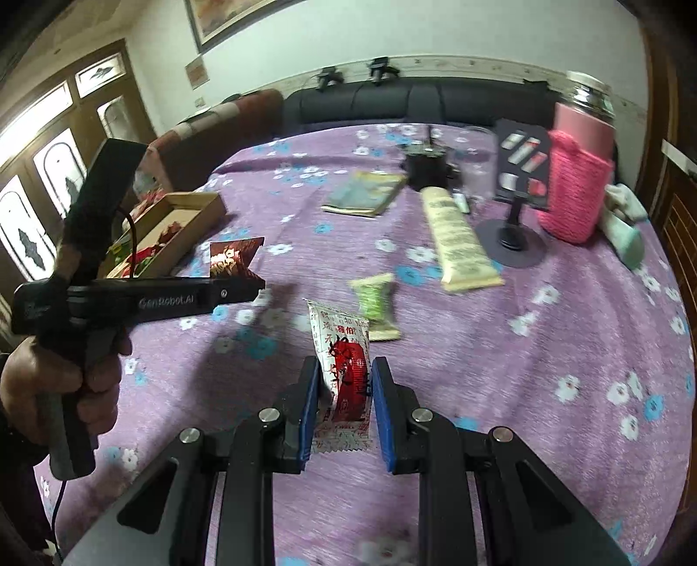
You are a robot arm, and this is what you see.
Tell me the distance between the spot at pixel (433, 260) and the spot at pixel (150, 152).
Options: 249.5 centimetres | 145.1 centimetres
145.1 centimetres
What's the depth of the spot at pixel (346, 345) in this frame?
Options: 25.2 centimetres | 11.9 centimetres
11.9 centimetres
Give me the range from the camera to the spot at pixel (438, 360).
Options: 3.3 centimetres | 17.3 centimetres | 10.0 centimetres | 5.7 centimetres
17.3 centimetres
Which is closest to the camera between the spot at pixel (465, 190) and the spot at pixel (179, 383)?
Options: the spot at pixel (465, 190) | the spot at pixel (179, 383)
the spot at pixel (179, 383)
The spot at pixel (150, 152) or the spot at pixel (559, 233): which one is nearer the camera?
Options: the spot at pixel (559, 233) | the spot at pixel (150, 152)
the spot at pixel (559, 233)
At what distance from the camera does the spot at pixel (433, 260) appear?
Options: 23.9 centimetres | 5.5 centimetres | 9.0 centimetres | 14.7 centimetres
23.9 centimetres
